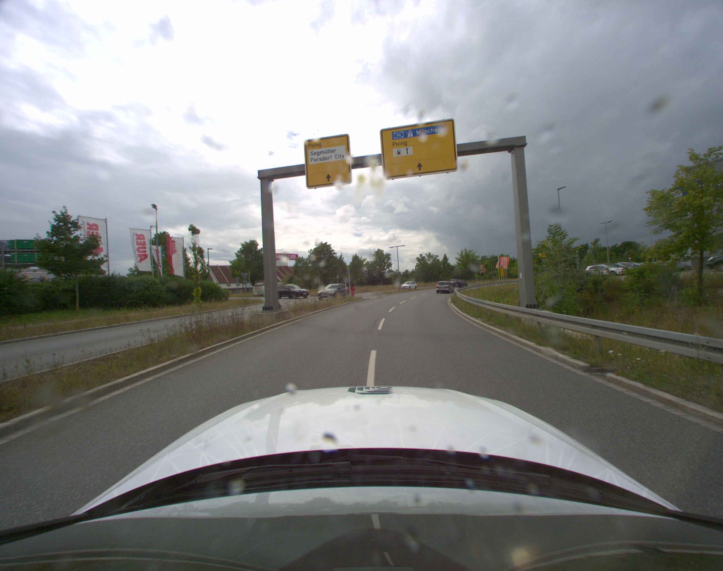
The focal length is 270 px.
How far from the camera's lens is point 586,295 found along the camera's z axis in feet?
45.7

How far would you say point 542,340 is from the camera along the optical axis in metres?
6.86

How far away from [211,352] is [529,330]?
332 inches

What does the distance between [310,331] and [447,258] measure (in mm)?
65197

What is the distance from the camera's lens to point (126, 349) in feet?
22.0

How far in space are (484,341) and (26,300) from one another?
22.6 meters

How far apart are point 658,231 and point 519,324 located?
6501 mm

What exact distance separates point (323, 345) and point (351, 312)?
7953mm

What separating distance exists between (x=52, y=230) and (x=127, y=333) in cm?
1382

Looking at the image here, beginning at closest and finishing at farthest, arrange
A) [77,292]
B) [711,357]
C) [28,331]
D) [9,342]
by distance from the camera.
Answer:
[711,357], [9,342], [28,331], [77,292]

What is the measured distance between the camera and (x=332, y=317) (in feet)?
41.3

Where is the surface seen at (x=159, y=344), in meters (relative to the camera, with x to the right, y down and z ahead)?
(-4.99, 1.45, 6.52)

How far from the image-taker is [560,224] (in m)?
20.3

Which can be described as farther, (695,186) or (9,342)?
(695,186)

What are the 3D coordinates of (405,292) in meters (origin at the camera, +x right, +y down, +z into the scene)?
(5.30, 1.21, 37.09)

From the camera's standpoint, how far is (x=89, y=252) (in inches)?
689

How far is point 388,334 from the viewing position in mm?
8378

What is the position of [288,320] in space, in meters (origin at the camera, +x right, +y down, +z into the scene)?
(-3.19, 1.48, 10.97)

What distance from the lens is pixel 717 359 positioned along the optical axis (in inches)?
137

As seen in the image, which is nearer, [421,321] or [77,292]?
[421,321]

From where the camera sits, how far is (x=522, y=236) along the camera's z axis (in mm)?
10552

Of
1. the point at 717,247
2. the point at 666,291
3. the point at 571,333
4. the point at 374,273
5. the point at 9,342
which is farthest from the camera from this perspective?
the point at 374,273
